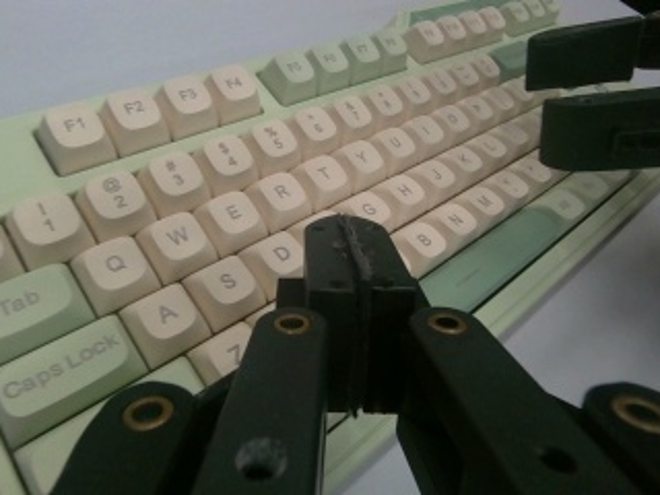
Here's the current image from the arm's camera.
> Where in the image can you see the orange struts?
I can't spot any orange struts.
> is there a keyboard here
Yes
> How far away from the viewer does the surface at (485, 89) sit?
Approx. 0.226m
> Which object has the greater depth, the surface at (155, 229) or the surface at (628, 277)?
The surface at (628, 277)
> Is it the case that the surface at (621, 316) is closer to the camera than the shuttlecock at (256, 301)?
I can't answer that: there isn't a shuttlecock in the photo.
